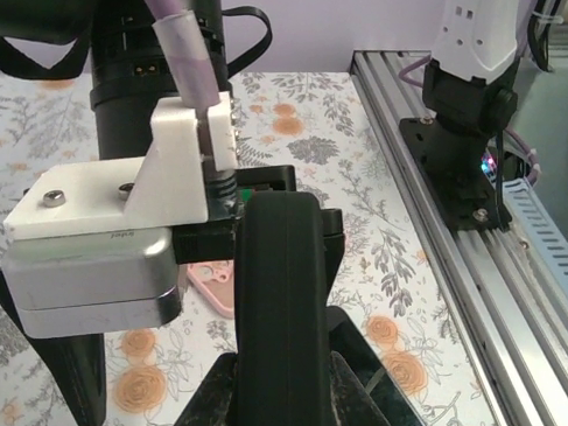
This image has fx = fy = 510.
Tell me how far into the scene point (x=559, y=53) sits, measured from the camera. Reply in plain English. Seen from the camera, point (x=559, y=53) lies at a depth of 0.861 m.
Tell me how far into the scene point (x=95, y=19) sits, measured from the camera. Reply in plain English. Seen from the camera, point (x=95, y=19) lies at a depth of 0.192 m.
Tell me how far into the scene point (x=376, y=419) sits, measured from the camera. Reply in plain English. Seen from the camera, point (x=376, y=419) lies at a depth of 0.066 m.
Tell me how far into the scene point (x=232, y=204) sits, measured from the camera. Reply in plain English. Seen from the camera, point (x=232, y=204) lies at a depth of 0.133 m.
